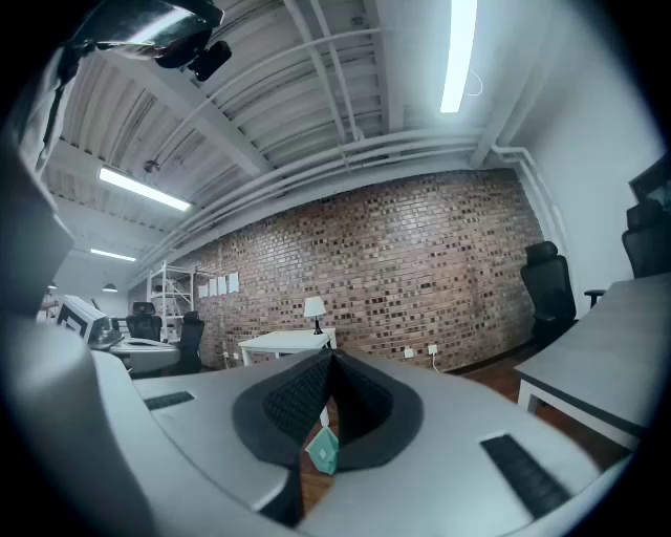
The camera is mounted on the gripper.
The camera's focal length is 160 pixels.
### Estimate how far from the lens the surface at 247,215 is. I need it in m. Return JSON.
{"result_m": 2.125}

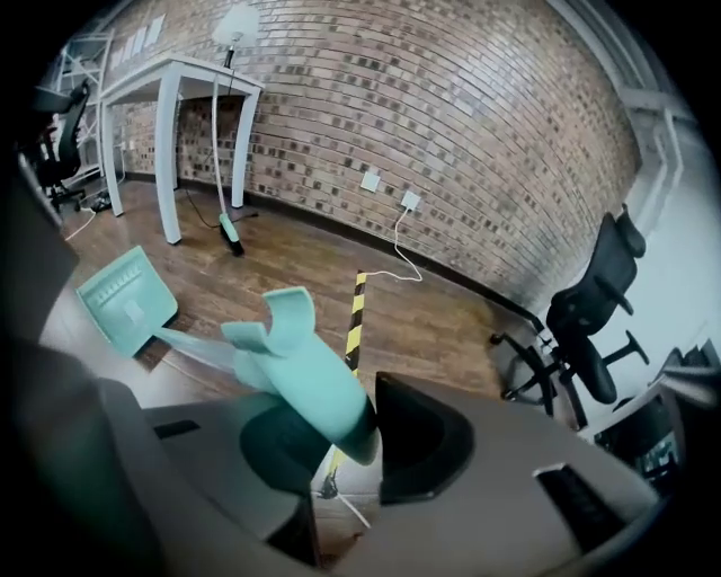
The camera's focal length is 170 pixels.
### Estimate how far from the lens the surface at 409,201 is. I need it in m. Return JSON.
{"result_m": 0.867}

